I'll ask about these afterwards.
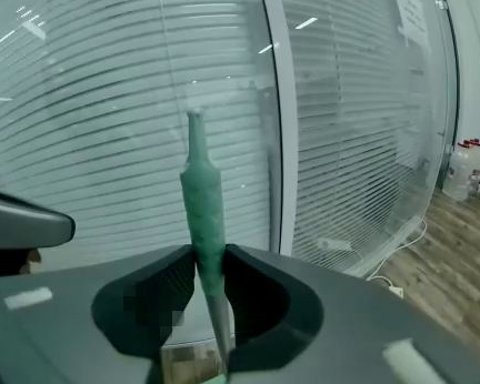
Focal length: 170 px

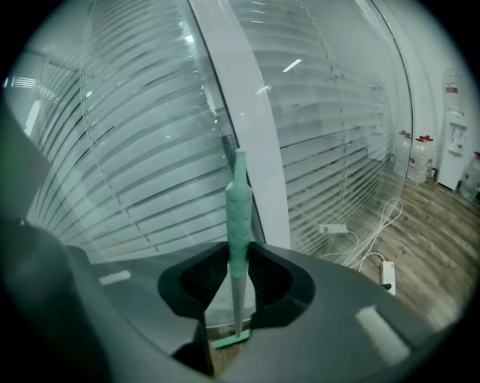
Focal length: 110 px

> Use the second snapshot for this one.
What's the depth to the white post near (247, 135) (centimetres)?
Approx. 8.1 centimetres
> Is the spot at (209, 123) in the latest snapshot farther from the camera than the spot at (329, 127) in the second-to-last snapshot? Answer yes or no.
No
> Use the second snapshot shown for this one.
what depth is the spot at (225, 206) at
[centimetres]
Approx. 14.8 centimetres
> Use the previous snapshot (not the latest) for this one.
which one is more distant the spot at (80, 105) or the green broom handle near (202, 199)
The spot at (80, 105)
